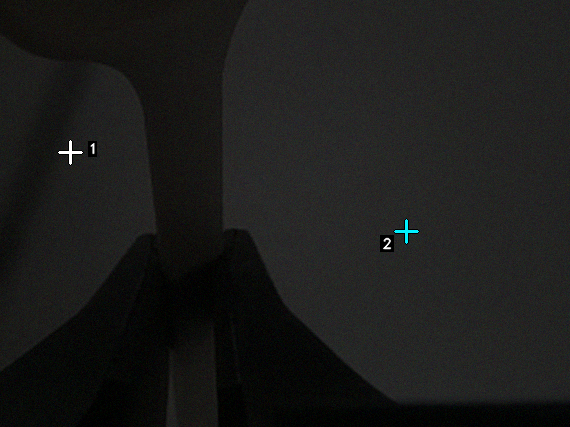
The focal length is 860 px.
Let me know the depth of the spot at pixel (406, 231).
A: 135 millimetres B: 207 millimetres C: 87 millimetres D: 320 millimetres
D
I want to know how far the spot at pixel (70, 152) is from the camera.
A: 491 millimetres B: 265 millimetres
B
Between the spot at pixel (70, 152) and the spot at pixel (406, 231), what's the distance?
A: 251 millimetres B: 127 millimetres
B
